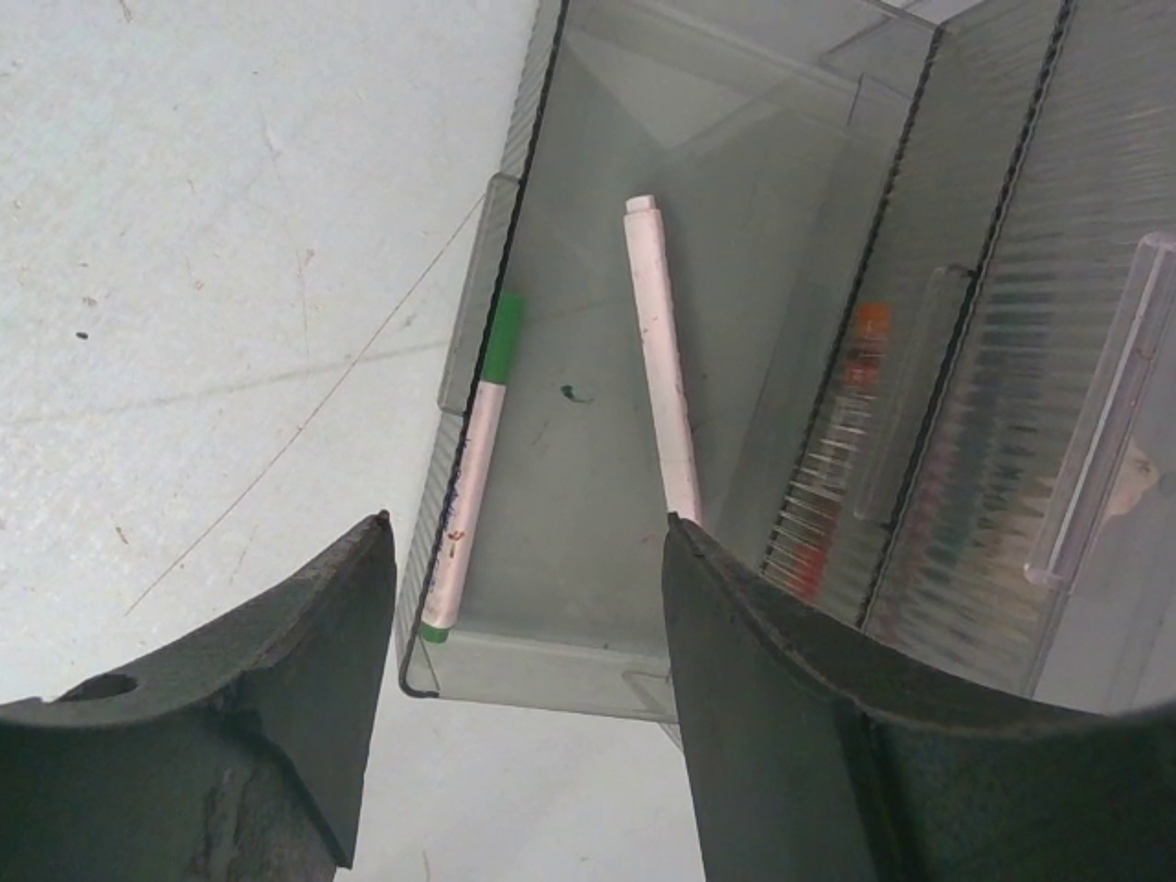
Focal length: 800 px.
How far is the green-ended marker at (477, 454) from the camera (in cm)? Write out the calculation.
Physical size ≈ 12.4 cm
Opposite edges: (434, 641), (514, 294)
Apparent size = sqrt((514 - 434)^2 + (641 - 294)^2) = 356 px
Depth = focal length * physical size / apparent size = 800 * 12.4 / 356 = 27.9 cm
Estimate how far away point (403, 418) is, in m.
0.28
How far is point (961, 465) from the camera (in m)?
0.18
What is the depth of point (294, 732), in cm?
8.5
